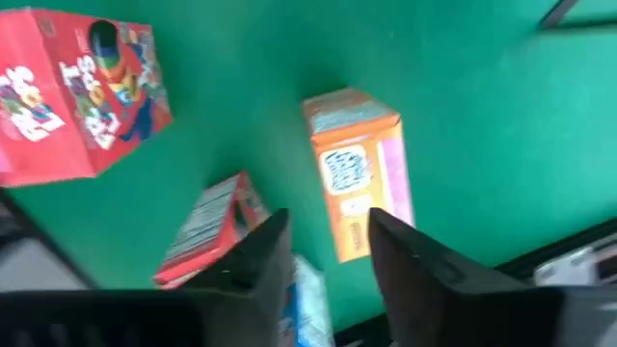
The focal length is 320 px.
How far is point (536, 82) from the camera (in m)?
0.259
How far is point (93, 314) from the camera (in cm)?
3.5
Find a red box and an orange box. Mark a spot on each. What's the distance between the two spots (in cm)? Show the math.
Red box: at (84, 107), depth ≈ 14.4 cm
Orange box: at (354, 125), depth ≈ 14.2 cm
Offset across the image ≈ 12.5 cm
Depth offset = 14.4 − 14.2 = 0.2 cm
Straight-line distance = √(offset across the image² + depth offset²) = √(12.5² + 0.2²) = 12.5 cm
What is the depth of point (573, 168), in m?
0.285
